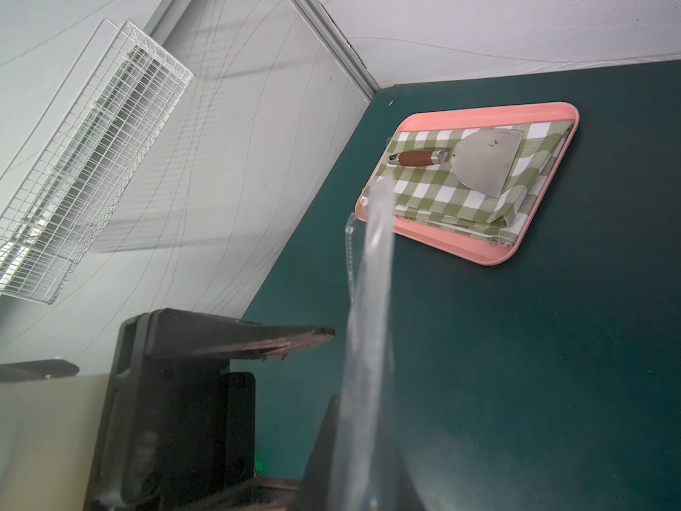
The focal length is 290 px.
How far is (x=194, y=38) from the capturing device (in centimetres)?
50.6

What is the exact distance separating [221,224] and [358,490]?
2.082 ft

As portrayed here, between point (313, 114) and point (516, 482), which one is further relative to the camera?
point (313, 114)

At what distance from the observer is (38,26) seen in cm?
40.5

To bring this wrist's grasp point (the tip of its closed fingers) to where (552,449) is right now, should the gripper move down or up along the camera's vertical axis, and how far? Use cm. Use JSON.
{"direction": "down", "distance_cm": 10.8}

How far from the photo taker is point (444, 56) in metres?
0.524

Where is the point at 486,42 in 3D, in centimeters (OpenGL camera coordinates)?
(23.4, 32.0, -44.9)

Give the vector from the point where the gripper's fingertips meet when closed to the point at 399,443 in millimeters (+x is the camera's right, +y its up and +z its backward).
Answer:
(66, -155, -241)

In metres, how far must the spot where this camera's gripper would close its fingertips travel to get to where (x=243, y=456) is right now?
0.078

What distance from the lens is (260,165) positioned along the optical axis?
24.91 inches

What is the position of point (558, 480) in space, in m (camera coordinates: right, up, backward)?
(0.182, -0.176, -0.238)

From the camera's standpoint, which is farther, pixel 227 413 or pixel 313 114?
pixel 313 114

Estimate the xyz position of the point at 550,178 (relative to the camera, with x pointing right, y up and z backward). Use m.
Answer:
(0.250, 0.086, -0.334)

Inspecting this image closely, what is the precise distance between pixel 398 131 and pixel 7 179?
0.639 m

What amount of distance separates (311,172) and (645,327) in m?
0.616

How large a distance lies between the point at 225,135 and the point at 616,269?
2.074 ft

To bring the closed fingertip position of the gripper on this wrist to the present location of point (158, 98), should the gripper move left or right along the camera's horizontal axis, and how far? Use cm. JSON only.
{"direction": "left", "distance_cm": 30.3}

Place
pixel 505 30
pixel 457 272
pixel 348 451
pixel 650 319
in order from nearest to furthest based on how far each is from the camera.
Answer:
pixel 348 451, pixel 650 319, pixel 457 272, pixel 505 30

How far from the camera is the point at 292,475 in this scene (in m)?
0.421

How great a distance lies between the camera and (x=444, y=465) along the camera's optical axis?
11.72 inches

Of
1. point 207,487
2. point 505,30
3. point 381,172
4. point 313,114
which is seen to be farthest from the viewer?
point 313,114

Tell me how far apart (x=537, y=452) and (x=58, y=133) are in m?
0.712

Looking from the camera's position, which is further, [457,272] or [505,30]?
[505,30]

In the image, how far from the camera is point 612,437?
0.227 meters

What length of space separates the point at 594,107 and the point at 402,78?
1.339 ft

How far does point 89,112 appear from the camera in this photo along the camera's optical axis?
17.51 inches

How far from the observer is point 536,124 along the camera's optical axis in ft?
1.180
